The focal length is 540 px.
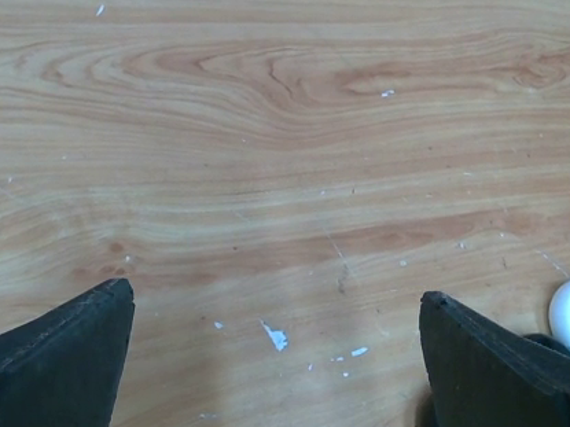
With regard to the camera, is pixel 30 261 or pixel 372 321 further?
pixel 372 321

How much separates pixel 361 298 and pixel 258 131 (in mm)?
102

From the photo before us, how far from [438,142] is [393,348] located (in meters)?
0.127

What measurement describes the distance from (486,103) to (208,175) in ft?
0.616

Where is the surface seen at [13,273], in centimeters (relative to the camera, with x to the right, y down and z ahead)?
(-11.6, 2.6, 22.5)

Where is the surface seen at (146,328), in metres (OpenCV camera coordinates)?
(-0.061, 0.051, 0.234)

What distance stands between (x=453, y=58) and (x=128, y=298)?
0.907 feet

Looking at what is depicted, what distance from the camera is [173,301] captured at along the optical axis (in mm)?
242

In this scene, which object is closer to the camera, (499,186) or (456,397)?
(456,397)

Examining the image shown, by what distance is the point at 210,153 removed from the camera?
0.273m

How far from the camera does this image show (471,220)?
307 mm

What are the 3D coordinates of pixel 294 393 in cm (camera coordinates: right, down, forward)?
(0.4, 8.3, 24.4)

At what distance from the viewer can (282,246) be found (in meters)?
0.267

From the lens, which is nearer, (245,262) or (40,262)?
(40,262)

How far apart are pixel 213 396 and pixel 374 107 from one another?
183 mm

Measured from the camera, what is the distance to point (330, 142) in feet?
0.972

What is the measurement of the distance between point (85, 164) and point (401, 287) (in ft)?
0.553

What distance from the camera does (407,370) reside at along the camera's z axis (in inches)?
10.41

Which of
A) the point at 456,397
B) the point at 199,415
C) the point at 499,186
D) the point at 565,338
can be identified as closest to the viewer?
the point at 456,397

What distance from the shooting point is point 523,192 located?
0.326 metres

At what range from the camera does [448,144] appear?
0.321 meters

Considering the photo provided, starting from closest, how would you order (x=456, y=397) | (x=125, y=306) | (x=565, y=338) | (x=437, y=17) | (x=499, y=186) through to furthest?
(x=456, y=397) < (x=125, y=306) < (x=565, y=338) < (x=499, y=186) < (x=437, y=17)

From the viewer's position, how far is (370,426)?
249 mm
